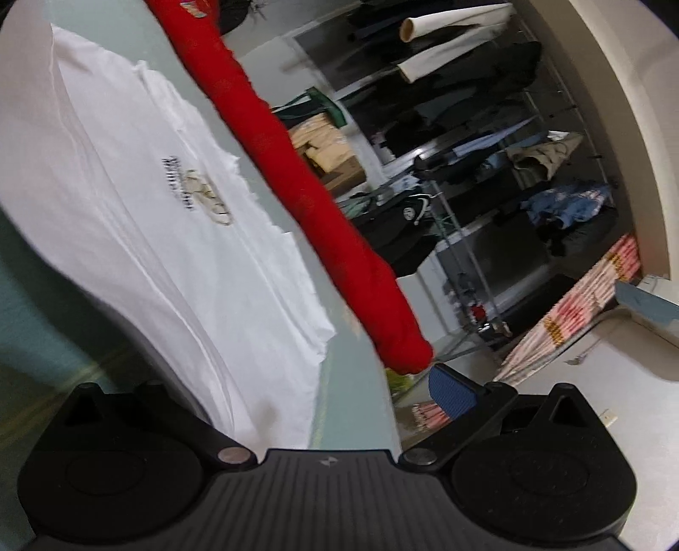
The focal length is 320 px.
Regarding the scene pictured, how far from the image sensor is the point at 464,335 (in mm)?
2571

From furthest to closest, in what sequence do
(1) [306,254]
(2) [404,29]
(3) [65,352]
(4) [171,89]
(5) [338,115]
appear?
(5) [338,115], (2) [404,29], (1) [306,254], (4) [171,89], (3) [65,352]

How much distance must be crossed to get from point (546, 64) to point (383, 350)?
7.145ft

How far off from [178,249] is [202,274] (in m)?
0.03

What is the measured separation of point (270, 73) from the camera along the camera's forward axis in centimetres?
210.7

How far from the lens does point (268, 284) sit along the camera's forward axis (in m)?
0.34

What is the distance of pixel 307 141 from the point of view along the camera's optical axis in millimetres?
1732

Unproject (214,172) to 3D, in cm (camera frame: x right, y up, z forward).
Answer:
(-14.5, 15.0, 35.7)

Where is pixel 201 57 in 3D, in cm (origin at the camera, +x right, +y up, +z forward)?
(-33.9, 61.6, 61.0)

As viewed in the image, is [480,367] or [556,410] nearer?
[556,410]

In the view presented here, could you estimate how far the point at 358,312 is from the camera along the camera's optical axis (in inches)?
33.12

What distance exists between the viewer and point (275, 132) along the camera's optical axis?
0.72 meters

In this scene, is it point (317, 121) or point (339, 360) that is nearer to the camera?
point (339, 360)

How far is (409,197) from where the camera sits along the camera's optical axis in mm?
1650

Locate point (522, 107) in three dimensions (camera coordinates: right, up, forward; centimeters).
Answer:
(146.0, 139.6, 176.3)

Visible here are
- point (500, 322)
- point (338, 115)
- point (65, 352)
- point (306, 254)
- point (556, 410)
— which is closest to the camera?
point (556, 410)

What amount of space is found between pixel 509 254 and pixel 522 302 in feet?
1.58

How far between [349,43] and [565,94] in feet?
5.78

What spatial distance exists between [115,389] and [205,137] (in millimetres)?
427

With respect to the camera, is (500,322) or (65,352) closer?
(65,352)

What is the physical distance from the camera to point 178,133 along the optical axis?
0.31 metres

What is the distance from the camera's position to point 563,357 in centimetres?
151.0

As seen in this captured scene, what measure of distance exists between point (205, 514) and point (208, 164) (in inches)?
15.47
